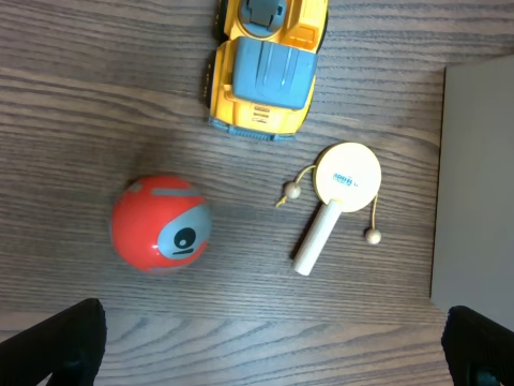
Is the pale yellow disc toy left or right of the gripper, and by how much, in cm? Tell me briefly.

Probably 5.1 centimetres to the right.

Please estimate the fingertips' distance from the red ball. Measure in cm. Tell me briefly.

11.0 centimetres away.

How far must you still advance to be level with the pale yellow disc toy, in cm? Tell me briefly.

Roughly 15.8 centimetres.

